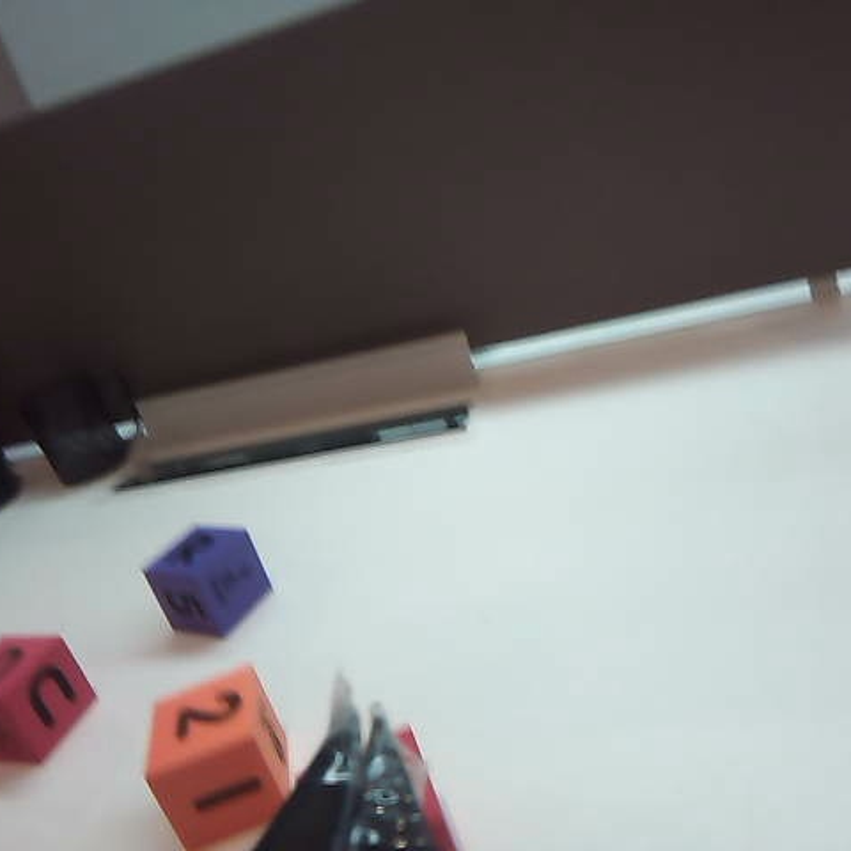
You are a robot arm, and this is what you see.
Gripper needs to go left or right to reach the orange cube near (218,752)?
Left
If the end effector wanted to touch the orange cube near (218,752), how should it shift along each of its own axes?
Left by 9.2 cm; down by 23.1 cm; forward by 16.6 cm
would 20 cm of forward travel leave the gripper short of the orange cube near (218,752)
No
